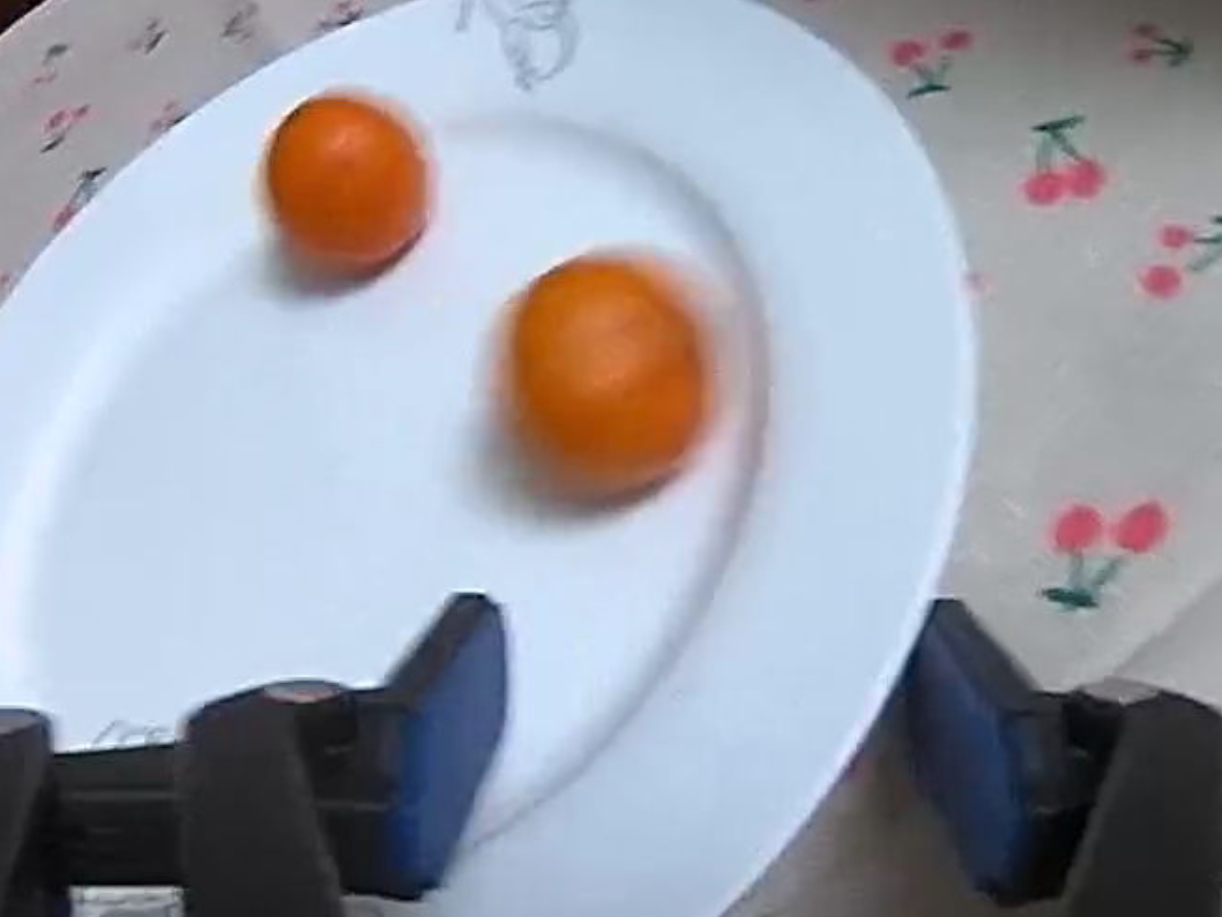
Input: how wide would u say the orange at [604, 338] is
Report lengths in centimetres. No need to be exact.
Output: 3 centimetres
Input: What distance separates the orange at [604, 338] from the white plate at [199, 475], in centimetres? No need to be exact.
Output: 9 centimetres
